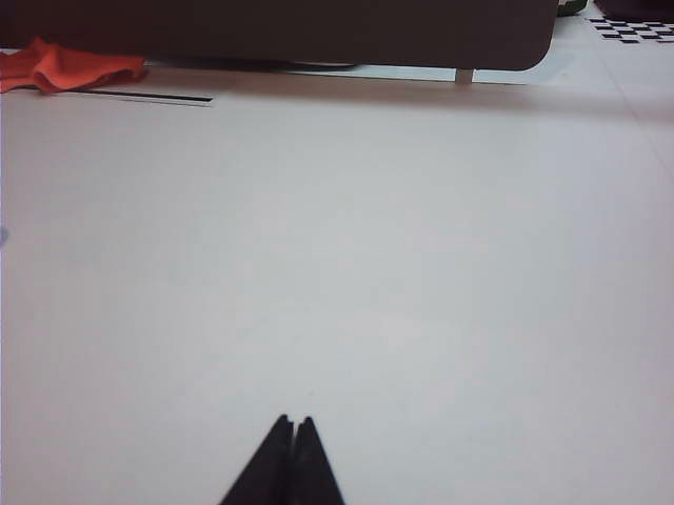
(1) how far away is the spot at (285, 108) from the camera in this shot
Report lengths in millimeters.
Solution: 603 mm
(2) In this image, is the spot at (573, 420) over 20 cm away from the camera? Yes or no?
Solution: Yes
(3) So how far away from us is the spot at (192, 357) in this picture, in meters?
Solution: 0.277 m
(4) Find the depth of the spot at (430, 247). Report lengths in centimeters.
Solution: 35.6 cm
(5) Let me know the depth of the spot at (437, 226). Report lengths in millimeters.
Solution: 378 mm
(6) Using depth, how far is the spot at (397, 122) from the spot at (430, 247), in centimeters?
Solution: 24.8 cm
